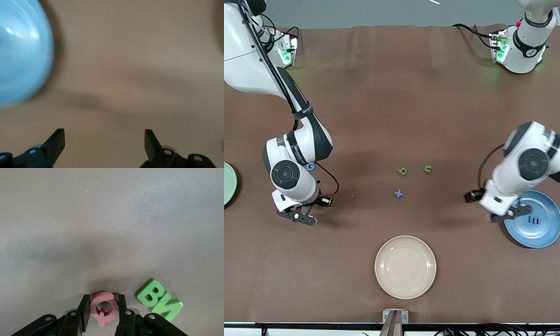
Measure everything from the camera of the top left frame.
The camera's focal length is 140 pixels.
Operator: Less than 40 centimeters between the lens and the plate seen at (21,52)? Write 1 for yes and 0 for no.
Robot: 1
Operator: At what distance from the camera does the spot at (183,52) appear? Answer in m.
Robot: 0.224 meters
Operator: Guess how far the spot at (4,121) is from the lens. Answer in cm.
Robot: 24.4 centimeters
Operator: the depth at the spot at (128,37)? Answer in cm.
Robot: 21.8 centimeters
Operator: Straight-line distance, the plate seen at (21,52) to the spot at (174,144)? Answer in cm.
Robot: 31.6 centimeters
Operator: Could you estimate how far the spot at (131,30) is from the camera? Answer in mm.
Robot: 215 millimeters
